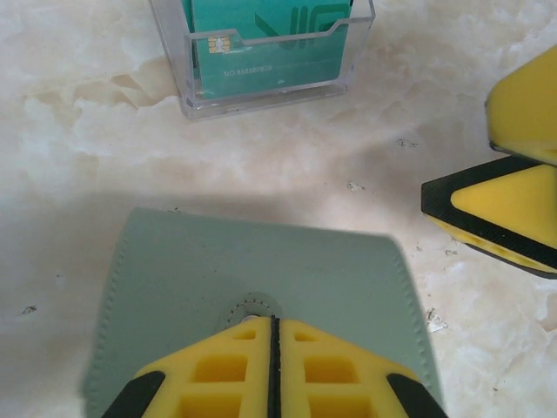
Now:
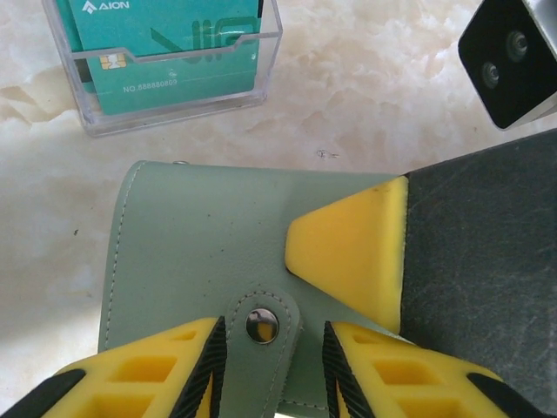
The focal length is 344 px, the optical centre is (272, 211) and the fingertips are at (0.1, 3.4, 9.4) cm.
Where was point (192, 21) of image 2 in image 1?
[292, 7]
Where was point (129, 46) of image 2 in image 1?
[234, 30]
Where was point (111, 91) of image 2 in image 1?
[214, 74]
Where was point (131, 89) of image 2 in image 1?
[231, 73]
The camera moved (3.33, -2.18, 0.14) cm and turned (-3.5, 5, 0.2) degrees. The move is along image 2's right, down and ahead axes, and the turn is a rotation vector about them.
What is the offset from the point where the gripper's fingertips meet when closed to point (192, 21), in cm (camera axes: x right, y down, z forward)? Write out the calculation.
Same point in image 1: (292, 7)
Lens distortion: small
Without the rotation = (292, 7) rotated by (3.5, -5, -0.2) degrees = (261, -22)
Disparity in x = 261 − 192 = 69 px
Pixels from centre = 261 − 272 = -11 px
Depth = (focal length × move right − pixels from centre × move ahead) / disparity = (344 × 3.33 − (-11) × 0.14) / 69 = (1145.52 − (-1.54)) / 69 = 1147.06 / 69 = 16.6 cm
Right of the camera ≈ -3.9 cm
Down from the camera ≈ -9.3 cm
Offset = (right, down, depth) − fingertips = (-3.9, -9.3, 16.6) − (0.1, 3.4, 9.4) = (-4.0, -12.7, 7.2) cm
Between the fingers? no
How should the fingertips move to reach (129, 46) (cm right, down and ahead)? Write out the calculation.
Same point in image 1: (234, 30)
Lens distortion: small
Without the rotation = (234, 30) rotated by (3.5, -5, -0.2) degrees = (201, 0)
Disparity in x = 201 − 129 = 72 px
Pixels from centre = 201 − 272 = -71 px
Depth = (focal length × move right − pixels from centre × move ahead) / disparity = (344 × 3.33 − (-71) × 0.14) / 72 = (1145.52 − (-9.94)) / 72 = 1155.46 / 72 = 16.0 cm
Right of the camera = (x − centre x) × depth / focal length = (129 − 272) × 16.0 / 344 = -6.7 cm
Down from the camera = (y − centre y) × depth / focal length = (46 − 211) × 16.0 / 344 = -7.7 cm
Offset = (right, down, depth) − fingertips = (-6.7, -7.7, 16.0) − (0.1, 3.4, 9.4) = (-6.8, -11.1, 6.6) cm
Between the fingers? no
